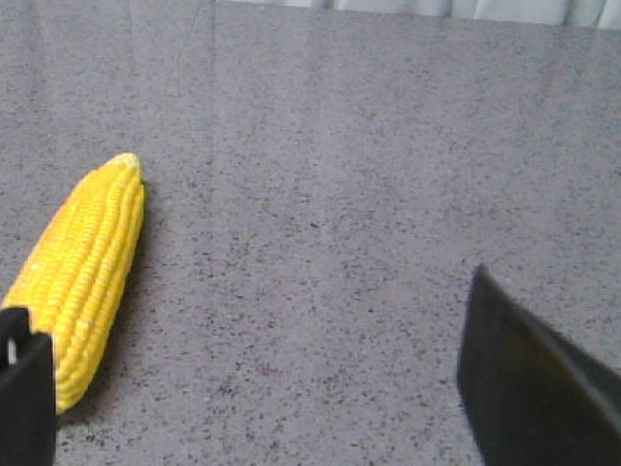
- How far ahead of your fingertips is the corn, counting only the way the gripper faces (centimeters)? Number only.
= 19.0
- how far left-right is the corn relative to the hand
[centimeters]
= left by 8.2
